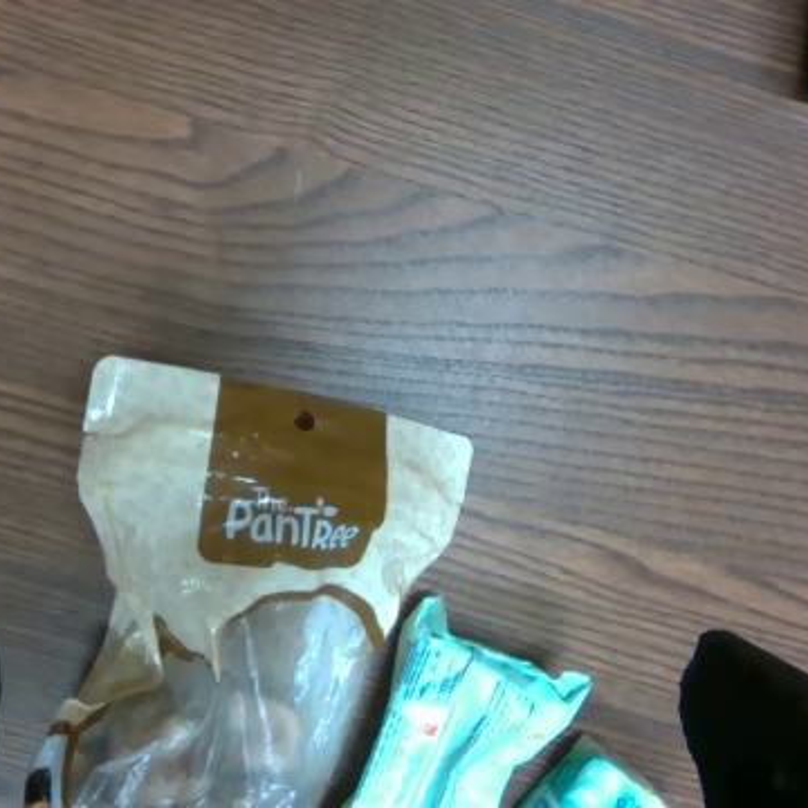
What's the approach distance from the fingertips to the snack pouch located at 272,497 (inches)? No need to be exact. around 6 inches
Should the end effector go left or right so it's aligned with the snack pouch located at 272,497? left
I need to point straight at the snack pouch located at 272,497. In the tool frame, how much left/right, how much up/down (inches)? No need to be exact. left by 1 inch, down by 3 inches
